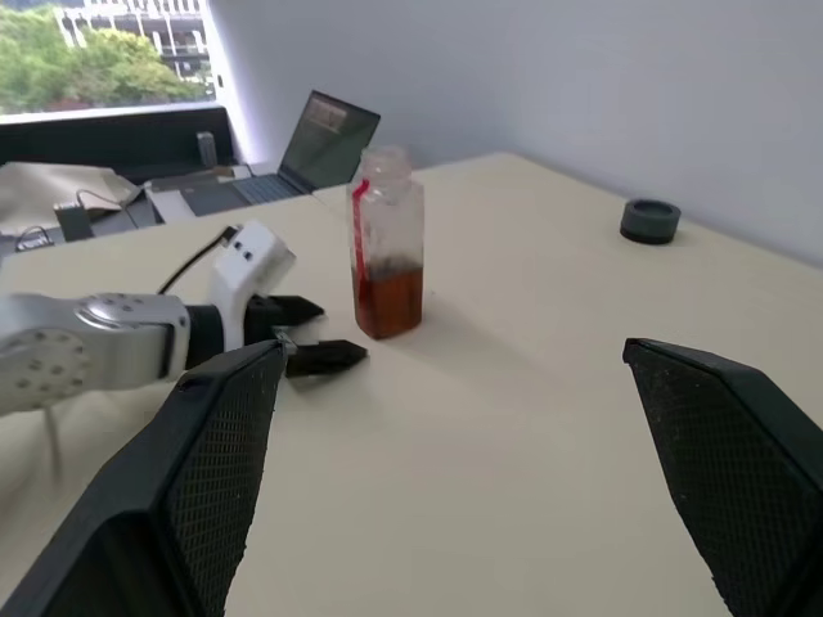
Let me know the depth of the laptop. Give it in cm. Answer: 99.9 centimeters
How long is the bottle, as best you can tell (cm)? Answer: 15.6 centimeters
Please work out how wide the bottle is. Give it in cm. Answer: 5.8 centimeters
What is the Euclidean distance between the laptop at (336, 129) and the bottle at (383, 193) (cm)? Answer: 69.4 centimeters
